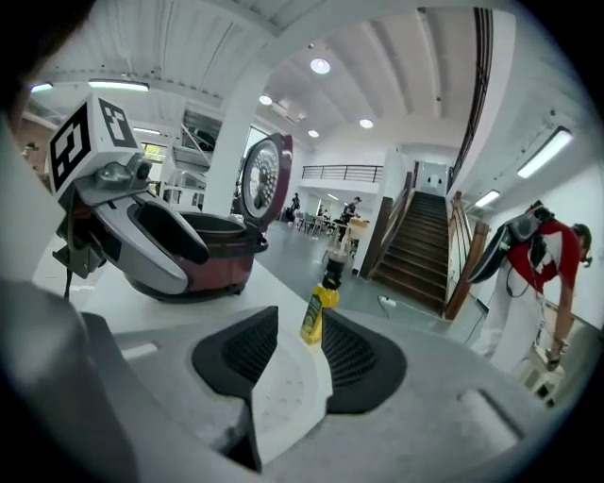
Of point (228, 131) and point (393, 248), the one farther from the camera is point (393, 248).
Point (409, 133) is farther from the camera than point (197, 126) by 2.74 m.
A string stretched from point (393, 248) to point (409, 133) would measure 5.05 m.
Looking at point (304, 145) and point (193, 131), what sits nearer the lens is point (193, 131).
The z-distance from the camera to point (267, 108) is 4.53 m.
